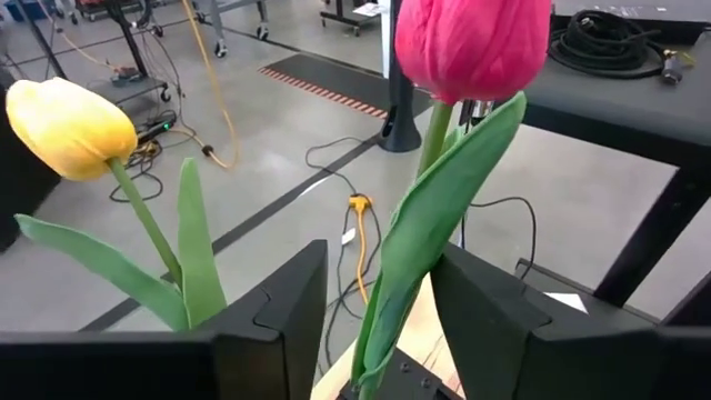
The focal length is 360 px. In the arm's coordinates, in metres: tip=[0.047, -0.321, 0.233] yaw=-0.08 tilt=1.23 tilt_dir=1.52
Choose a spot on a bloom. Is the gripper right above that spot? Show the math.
Bloom: pixel (471, 45)
Going straight down, the gripper lands at: (388, 259)
Error right in the image ≈ 0.020 m
Error up in the image ≈ 0.012 m
Image right, in the arm's axes = (cos(yaw), sin(yaw)) = (cos(-0.08), sin(-0.08)) = (0.997, -0.080)
Image up, in the arm's axes = (-sin(yaw), cos(yaw)) = (0.080, 0.997)
Move = error right × image right + error up × image up = 0.020 × (0.997, -0.080) + 0.012 × (0.080, 0.997) = (0.021, 0.010) m
New position = tip + move = (0.047, -0.321) + (0.021, 0.010) = (0.068, -0.311) m
Length of the move = √(0.021² + 0.010²) = 0.023 m
Lined up (within 0.02 m)? 0.023 ≥ 0.02, so no
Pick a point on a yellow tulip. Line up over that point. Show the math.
Yellow tulip: pixel (67, 128)
Going straight down, the gripper lands at: (388, 259)
Error right in the image ≈ -0.115 m
Error up in the image ≈ 0.046 m
Image right, in the arm's axes = (cos(yaw), sin(yaw)) = (cos(-0.08), sin(-0.08)) = (0.997, -0.080)
Image up, in the arm's axes = (-sin(yaw), cos(yaw)) = (0.080, 0.997)
Move = error right × image right + error up × image up = -0.115 × (0.997, -0.080) + 0.046 × (0.080, 0.997) = (-0.111, 0.055) m
New position = tip + move = (0.047, -0.321) + (-0.111, 0.055) = (-0.064, -0.266) m
Length of the move = √((-0.111)² + 0.055²) = 0.124 m
Lined up before the move (within 0.02 m)? 0.124 ≥ 0.02, so no
